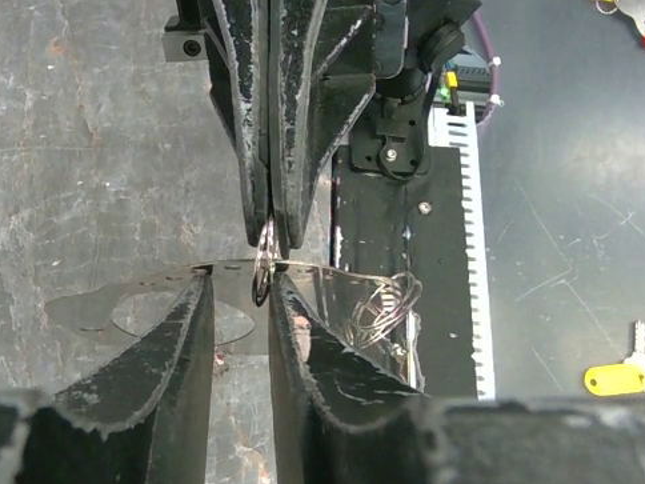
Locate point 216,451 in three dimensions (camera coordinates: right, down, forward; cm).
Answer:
(-7.9, 15.5, 42.6)

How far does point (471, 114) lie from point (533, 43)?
0.111 meters

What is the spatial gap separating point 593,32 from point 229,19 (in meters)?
0.586

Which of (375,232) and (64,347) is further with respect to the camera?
(375,232)

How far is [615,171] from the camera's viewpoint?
0.558 m

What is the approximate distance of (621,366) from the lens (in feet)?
1.619

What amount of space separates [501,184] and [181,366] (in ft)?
1.594

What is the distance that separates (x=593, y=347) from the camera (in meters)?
0.500

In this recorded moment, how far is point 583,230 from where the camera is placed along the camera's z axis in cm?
53.4

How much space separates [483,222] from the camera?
51.9 centimetres

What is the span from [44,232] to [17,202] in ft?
0.122

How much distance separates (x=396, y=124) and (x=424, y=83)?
4.5 cm

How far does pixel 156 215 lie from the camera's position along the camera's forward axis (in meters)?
0.473

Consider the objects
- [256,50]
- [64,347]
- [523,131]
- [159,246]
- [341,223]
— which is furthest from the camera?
[523,131]

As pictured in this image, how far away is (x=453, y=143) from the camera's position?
541mm

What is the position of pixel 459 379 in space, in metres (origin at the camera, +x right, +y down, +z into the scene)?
(0.104, 0.106, 0.472)

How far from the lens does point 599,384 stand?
1.595ft

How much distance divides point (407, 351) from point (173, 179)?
239 mm

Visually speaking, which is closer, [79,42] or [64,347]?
[64,347]

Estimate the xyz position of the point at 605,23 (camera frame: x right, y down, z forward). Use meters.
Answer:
(0.285, -0.223, 0.613)

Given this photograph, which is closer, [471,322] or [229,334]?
[229,334]

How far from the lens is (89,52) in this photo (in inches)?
20.08

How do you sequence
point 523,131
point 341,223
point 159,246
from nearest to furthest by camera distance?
point 159,246
point 341,223
point 523,131
